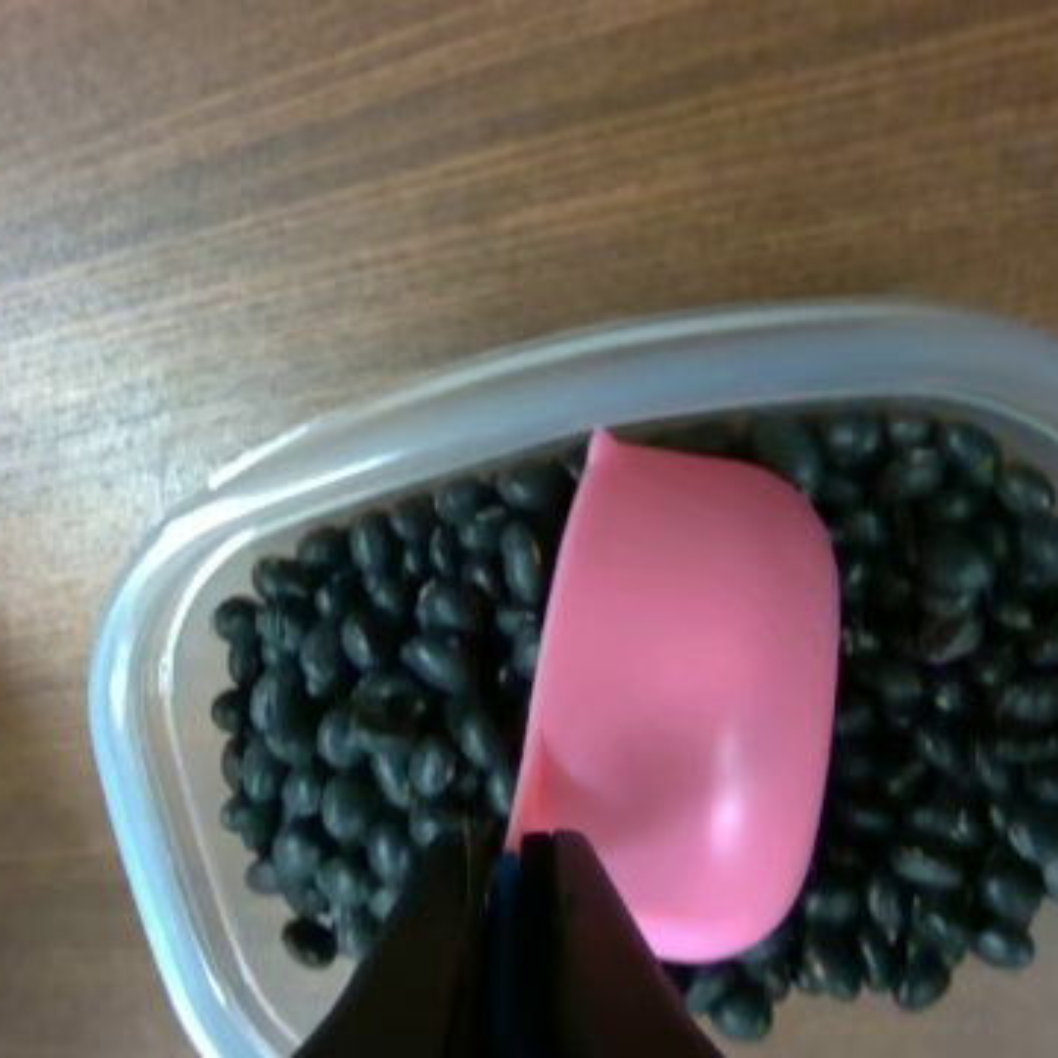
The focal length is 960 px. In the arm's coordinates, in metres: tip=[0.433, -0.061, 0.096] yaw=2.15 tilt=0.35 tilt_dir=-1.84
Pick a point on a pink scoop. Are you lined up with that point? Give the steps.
Pink scoop: at (683, 700)
Going straight down, the gripper lands at: (548, 801)
Offset right in the image ≈ 0.014 m
Offset up in the image ≈ 0.011 m
Image right, in the arm's axes = (cos(yaw), sin(yaw)) = (cos(2.15), sin(2.15)) = (-0.547, 0.837)
Image up, in the arm's axes = (-sin(yaw), cos(yaw)) = (-0.837, -0.547)
Move = offset right · image right + offset up · image up = 0.014 · (-0.547, 0.837) + 0.011 · (-0.837, -0.547) = (-0.017, 0.006) m
Target = tip + move = (0.433, -0.061) + (-0.017, 0.006) = (0.416, -0.055) m
Length of the move = √((-0.017)² + 0.006²) = 0.018 m
Lined up (within 0.02 m)? 0.018 < 0.02, so yes
